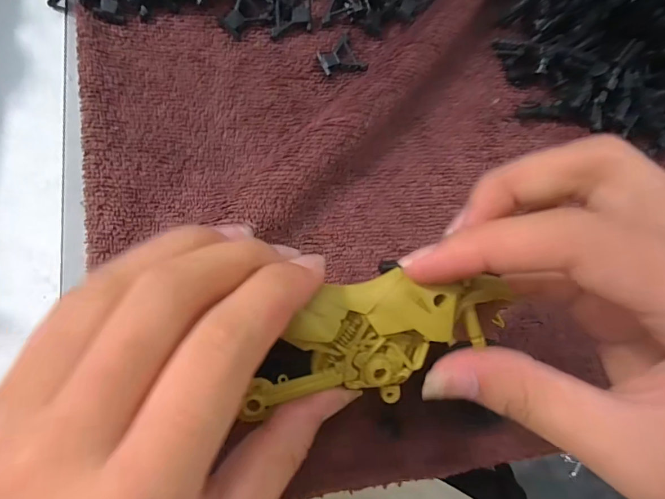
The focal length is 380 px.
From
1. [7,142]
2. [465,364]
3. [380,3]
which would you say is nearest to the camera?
[465,364]

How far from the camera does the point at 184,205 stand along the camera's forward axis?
159 mm

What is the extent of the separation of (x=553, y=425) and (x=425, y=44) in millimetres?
160

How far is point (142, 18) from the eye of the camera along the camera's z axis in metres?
0.163

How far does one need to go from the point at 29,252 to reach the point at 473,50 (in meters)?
0.226

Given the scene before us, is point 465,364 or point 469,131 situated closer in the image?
point 465,364

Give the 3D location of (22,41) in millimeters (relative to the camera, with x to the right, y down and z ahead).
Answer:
(-134, -90, 155)

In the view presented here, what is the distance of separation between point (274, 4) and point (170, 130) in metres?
0.076

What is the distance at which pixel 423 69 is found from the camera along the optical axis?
178 millimetres

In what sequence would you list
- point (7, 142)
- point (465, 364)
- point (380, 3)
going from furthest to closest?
point (380, 3) → point (7, 142) → point (465, 364)

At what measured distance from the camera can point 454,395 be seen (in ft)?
0.385

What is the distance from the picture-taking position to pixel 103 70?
154 millimetres

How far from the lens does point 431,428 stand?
165 mm

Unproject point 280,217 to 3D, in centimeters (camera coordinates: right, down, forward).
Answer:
(-2.2, -1.4, 15.9)

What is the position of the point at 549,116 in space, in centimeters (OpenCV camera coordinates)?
(11.0, -6.7, 19.9)

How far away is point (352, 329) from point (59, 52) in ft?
0.567

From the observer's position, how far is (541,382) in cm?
11.1

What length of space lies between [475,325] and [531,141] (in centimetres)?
11.9

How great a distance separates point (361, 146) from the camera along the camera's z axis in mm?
171

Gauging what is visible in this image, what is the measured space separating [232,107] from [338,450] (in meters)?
0.157

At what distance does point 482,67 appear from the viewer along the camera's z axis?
0.197m

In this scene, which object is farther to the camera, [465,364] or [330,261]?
[330,261]
